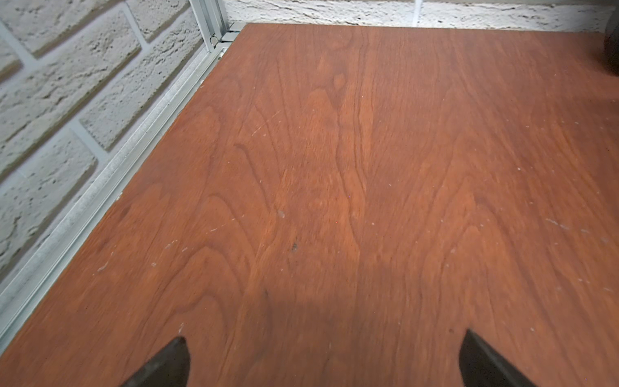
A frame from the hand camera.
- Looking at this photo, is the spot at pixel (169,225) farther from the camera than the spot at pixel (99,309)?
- yes
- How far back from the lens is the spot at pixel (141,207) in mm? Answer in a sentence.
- The spot at pixel (141,207) appears at a camera distance of 220mm.
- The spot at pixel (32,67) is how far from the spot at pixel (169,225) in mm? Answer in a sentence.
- Measured in 3D, the distance from the spot at pixel (169,225) to the spot at pixel (32,67) is 167mm.
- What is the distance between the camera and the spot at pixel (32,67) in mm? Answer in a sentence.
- The distance from the camera to the spot at pixel (32,67) comes out to 230mm.
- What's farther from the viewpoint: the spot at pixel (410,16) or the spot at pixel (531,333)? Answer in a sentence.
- Checking the spot at pixel (410,16) against the spot at pixel (531,333), the farther from the camera turns out to be the spot at pixel (410,16).
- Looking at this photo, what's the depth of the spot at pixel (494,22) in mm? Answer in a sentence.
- The z-distance from the camera to the spot at pixel (494,22) is 338mm.
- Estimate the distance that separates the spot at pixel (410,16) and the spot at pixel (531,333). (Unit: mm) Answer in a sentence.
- The 3D distance between the spot at pixel (410,16) and the spot at pixel (531,333) comes to 371mm.
